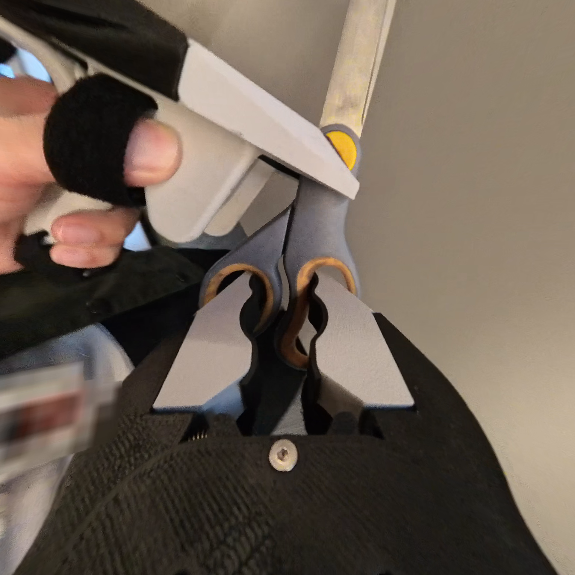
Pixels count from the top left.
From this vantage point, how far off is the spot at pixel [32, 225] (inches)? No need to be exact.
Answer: 4
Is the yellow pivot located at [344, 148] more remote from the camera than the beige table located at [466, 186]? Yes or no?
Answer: No.
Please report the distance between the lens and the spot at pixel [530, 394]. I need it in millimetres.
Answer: 169
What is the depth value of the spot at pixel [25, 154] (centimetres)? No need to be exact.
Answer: 7
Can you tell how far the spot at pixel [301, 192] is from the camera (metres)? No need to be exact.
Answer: 0.10
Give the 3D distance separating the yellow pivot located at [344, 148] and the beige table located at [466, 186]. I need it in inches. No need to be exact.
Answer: 6
